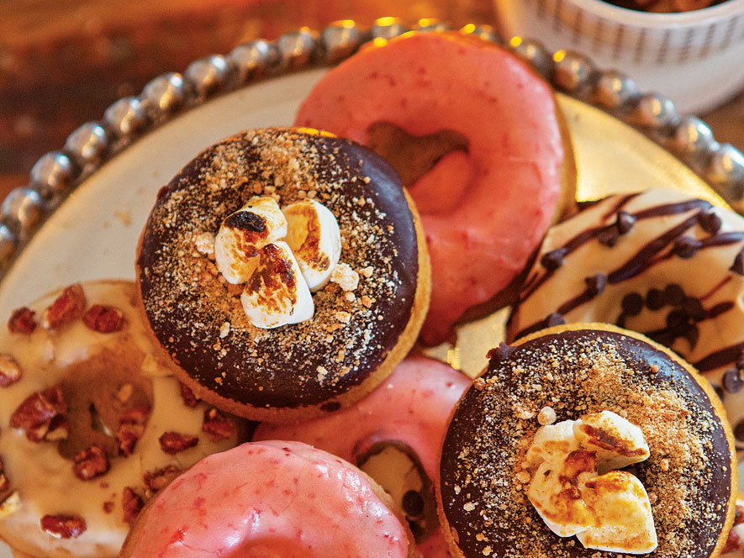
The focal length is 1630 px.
Estimate how far the pink frosted donut at (x=472, y=179) lies from the white ceramic cup at (x=665, y=39) in the physical scene.
6.8 centimeters

How much distance lies between the surface at (x=447, y=237) and the surface at (x=383, y=420), point to point?
5.4 centimeters

Checking: how far is the surface at (x=323, y=486) from the surface at (x=260, y=517)?
1.8 centimeters

